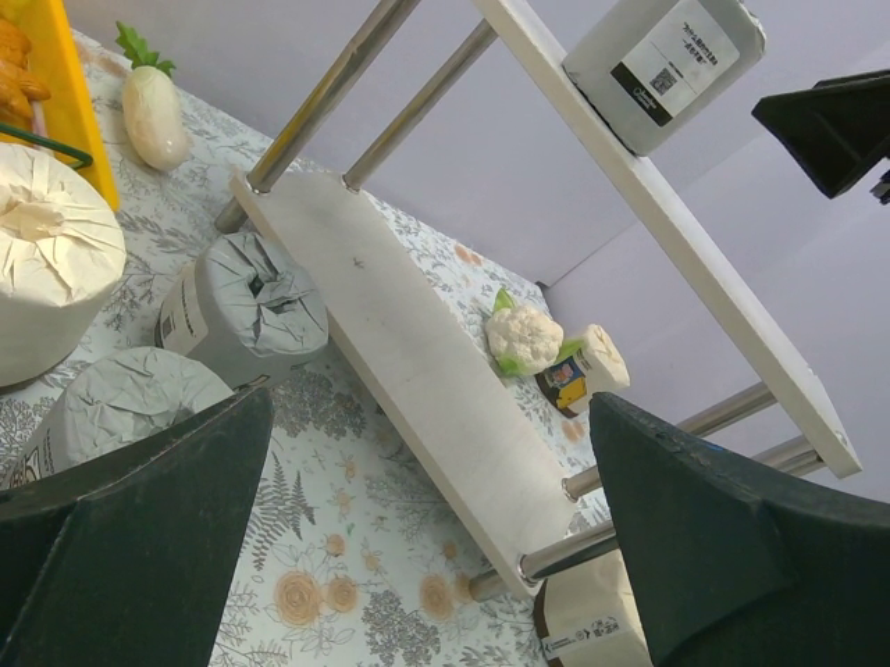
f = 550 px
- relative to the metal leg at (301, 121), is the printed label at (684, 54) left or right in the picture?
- right
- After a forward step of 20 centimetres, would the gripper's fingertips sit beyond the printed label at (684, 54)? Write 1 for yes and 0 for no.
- 0
